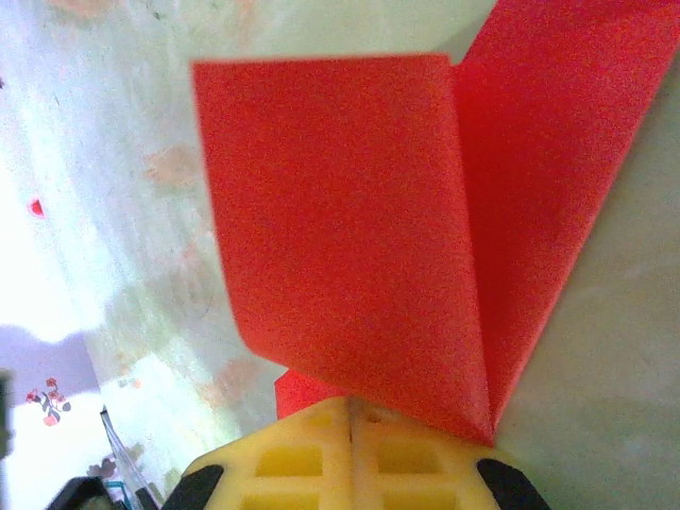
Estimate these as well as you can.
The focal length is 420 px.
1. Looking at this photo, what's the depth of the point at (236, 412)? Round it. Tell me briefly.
Roughly 6 inches.
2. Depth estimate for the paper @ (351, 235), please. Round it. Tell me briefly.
I'd say 3 inches.
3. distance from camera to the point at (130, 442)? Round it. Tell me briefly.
Its depth is about 18 inches.
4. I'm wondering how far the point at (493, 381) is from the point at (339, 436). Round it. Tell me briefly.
That's roughly 1 inch.
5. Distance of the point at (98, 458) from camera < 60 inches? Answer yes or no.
yes
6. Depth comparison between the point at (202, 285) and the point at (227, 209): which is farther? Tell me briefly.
That would be the point at (202, 285).
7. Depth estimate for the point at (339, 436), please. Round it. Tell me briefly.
That's 3 inches.
